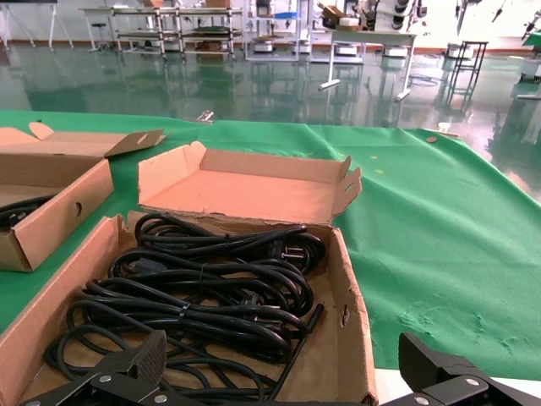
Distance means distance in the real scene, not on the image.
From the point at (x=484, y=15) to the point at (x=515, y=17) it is 0.49 meters.
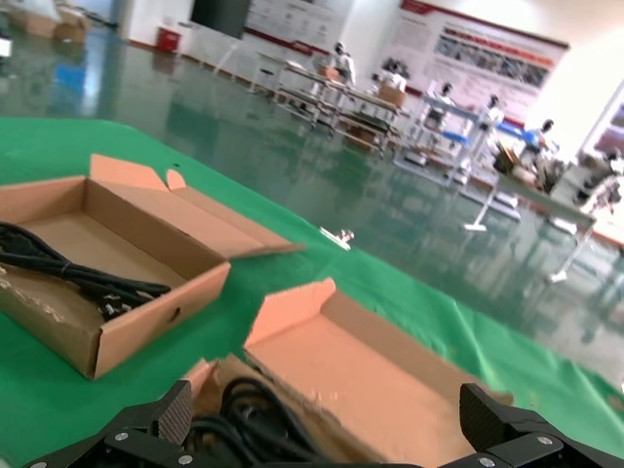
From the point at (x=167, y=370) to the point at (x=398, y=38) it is 5.44 meters.
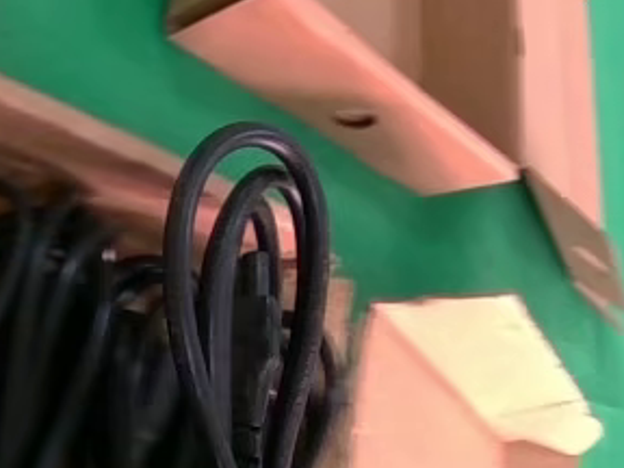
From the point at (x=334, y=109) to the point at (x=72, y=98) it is 0.12 meters.
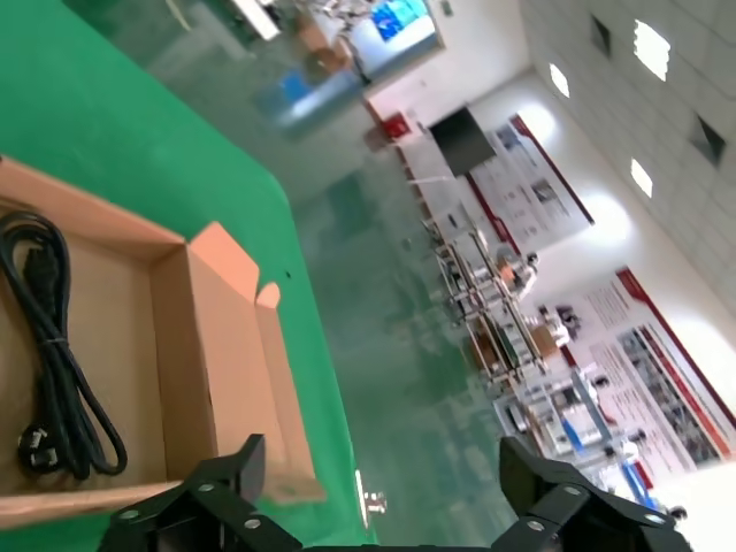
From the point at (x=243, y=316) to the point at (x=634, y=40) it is 4.85 meters.
